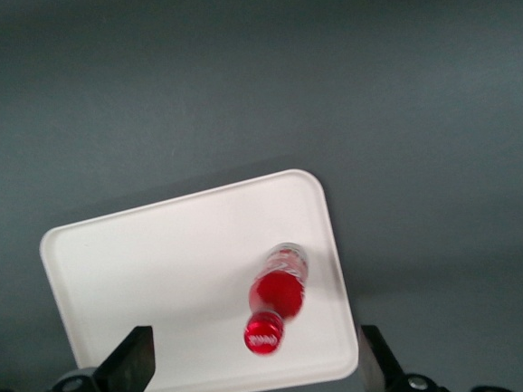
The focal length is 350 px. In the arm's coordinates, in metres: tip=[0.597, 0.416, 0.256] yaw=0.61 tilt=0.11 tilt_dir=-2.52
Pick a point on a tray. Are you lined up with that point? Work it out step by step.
Tray: pixel (163, 275)
Where the gripper would land: (291, 228)
Offset right in the picture ≈ -0.162 m
Offset up in the picture ≈ -0.060 m
Picture right, in the arm's axes = (cos(yaw), sin(yaw)) = (cos(0.61), sin(0.61)) = (0.820, 0.573)
Picture up, in the arm's axes = (-sin(yaw), cos(yaw)) = (-0.573, 0.820)
Move = offset right × picture right + offset up × picture up = -0.162 × (0.820, 0.573) + (-0.060) × (-0.573, 0.820) = (-0.098, -0.142) m
Goal = tip + move = (0.597, 0.416) + (-0.098, -0.142) = (0.499, 0.274) m
Distance to move = √((-0.098)² + (-0.142)²) = 0.173 m
Lined up (within 0.02 m)? 0.173 ≥ 0.02, so no
